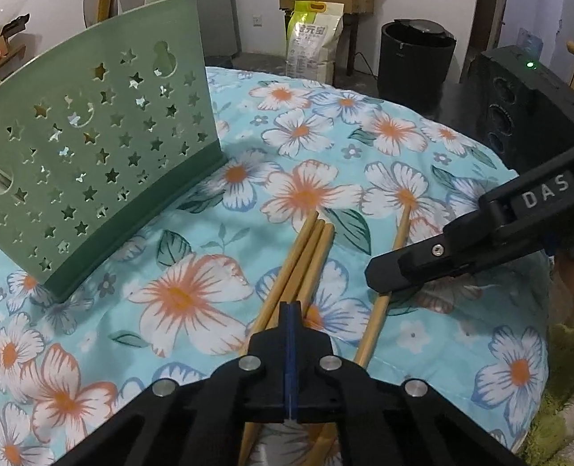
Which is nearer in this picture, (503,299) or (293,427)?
(293,427)

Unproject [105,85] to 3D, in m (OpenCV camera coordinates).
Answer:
(-0.101, -0.083, 0.111)

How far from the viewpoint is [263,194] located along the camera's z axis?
18.8cm

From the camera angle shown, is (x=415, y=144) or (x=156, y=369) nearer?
(x=156, y=369)

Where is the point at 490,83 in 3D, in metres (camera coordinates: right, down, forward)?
(0.113, -0.085, 0.104)

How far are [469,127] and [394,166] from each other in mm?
333

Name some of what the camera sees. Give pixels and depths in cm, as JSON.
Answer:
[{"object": "round table", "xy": [511, 360], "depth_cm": 10.4}, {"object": "rice bag", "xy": [315, 45], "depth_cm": 108.8}, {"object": "green star-punched utensil holder", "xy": [79, 151], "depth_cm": 12.0}, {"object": "black bin", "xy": [418, 60], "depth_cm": 95.6}]

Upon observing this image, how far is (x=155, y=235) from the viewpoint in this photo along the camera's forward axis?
17.1 cm

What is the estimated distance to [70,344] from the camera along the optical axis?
0.115 metres

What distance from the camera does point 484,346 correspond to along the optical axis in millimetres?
114

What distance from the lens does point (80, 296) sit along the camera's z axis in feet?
0.473

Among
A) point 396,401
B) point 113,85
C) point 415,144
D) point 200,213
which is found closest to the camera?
point 396,401

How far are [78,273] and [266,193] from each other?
149mm

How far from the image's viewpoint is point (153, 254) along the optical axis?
6.35 inches

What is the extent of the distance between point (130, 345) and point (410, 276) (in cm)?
15.1

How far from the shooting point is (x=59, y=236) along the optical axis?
130 mm

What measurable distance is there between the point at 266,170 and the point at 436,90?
1360 millimetres

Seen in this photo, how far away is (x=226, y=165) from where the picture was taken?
0.212 m
